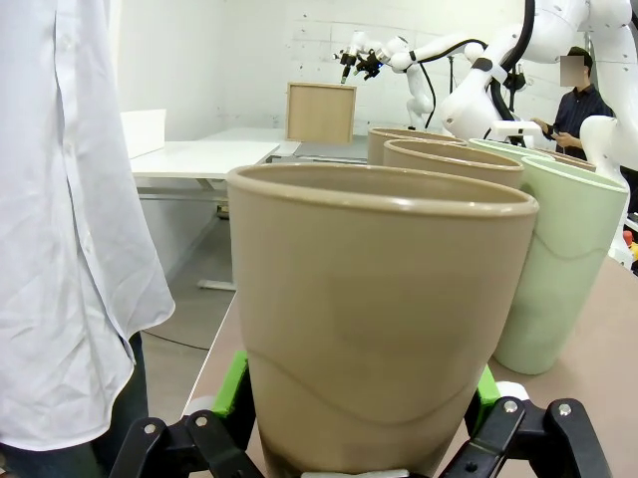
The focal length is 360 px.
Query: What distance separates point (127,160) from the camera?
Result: Roughly 14.2 inches.
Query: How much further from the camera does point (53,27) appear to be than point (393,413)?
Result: Close to 5.3 inches.
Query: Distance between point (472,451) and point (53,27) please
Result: Somewhere around 15.0 inches.
